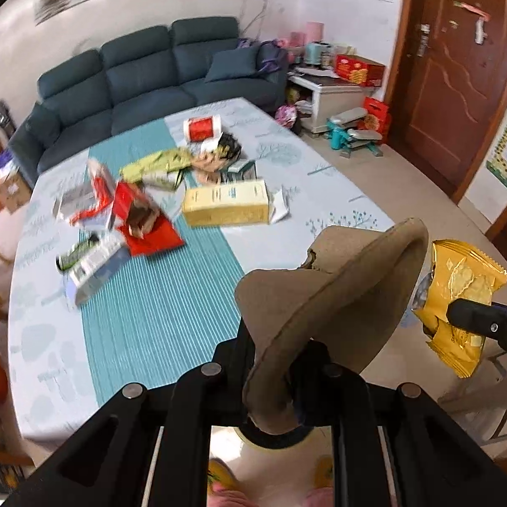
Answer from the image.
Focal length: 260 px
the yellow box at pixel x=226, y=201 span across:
2 in.
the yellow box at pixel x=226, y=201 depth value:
13 in.
